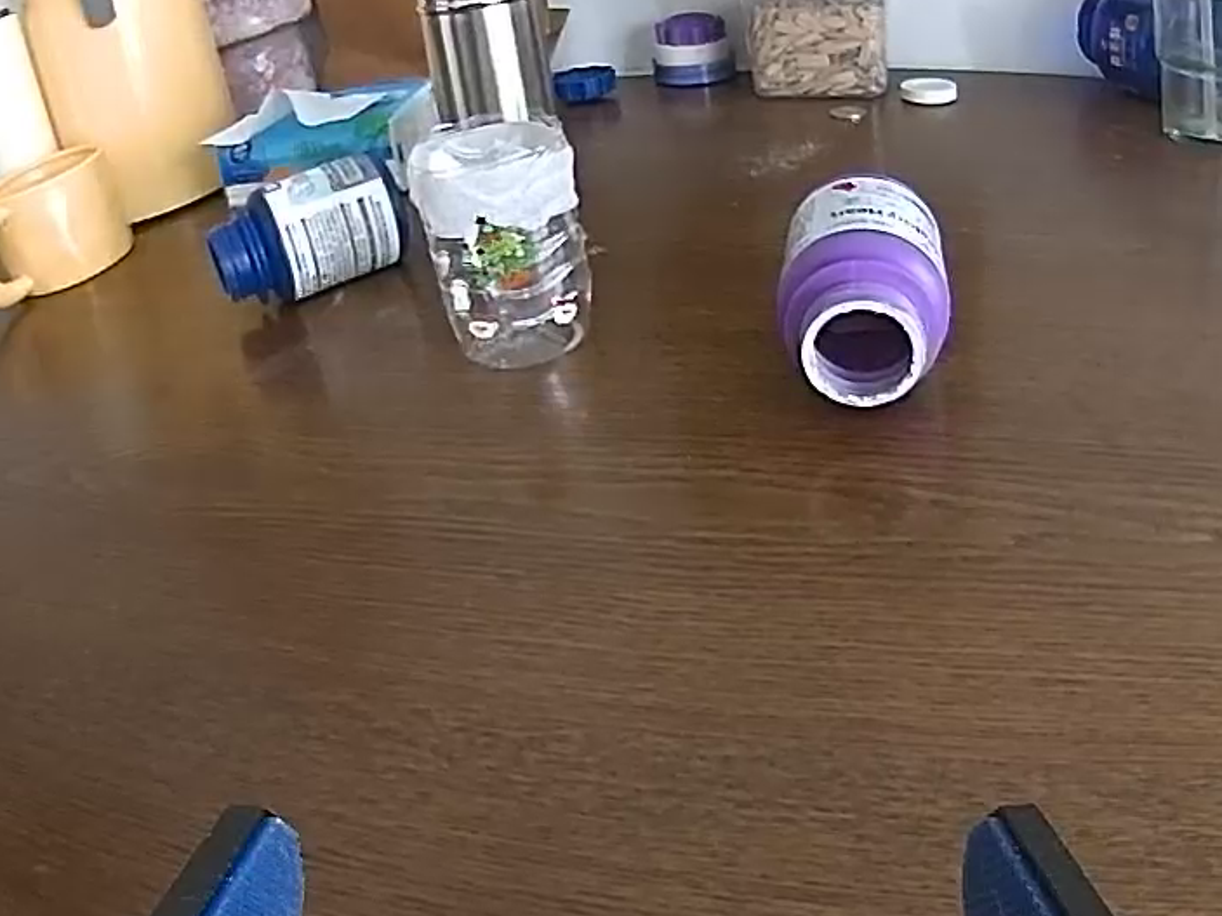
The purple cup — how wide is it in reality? around 5.9 centimeters
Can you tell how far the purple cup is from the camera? around 34.0 centimeters
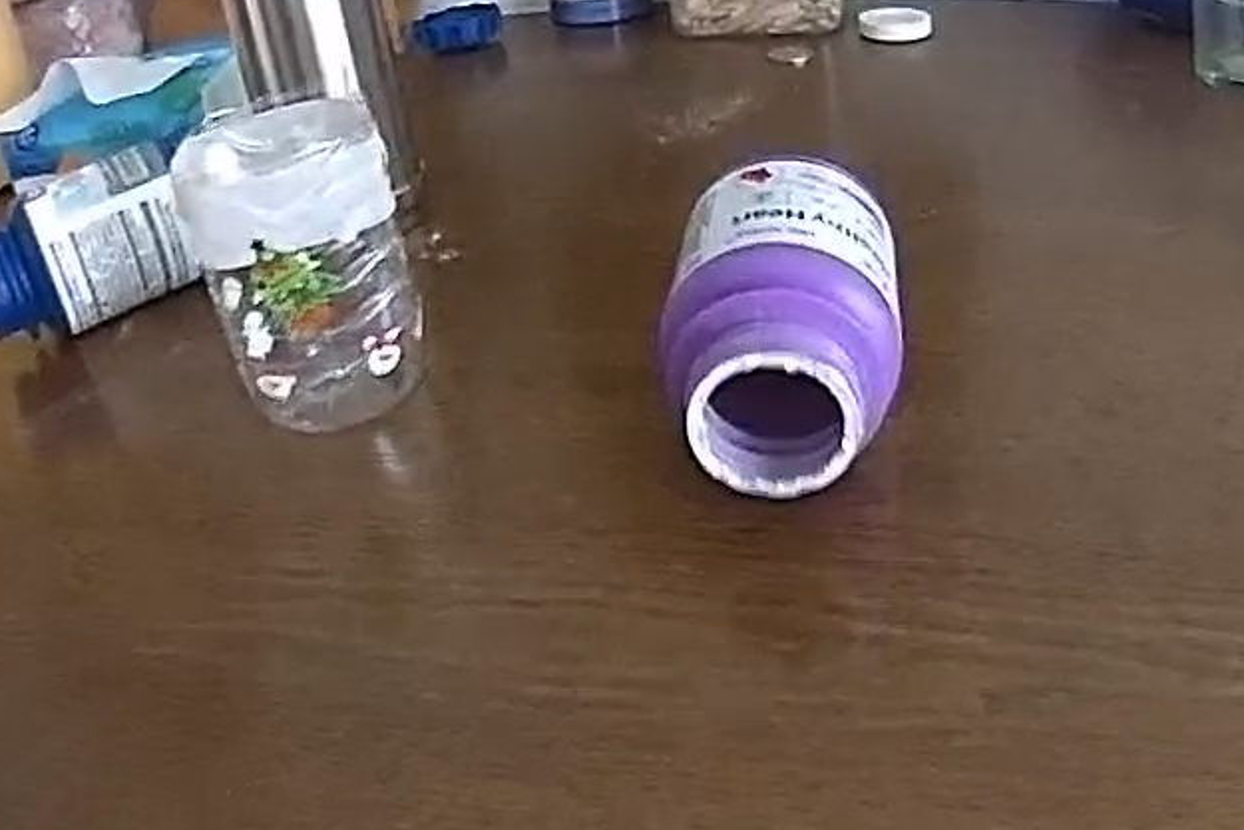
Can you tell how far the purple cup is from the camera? around 27.6 centimeters
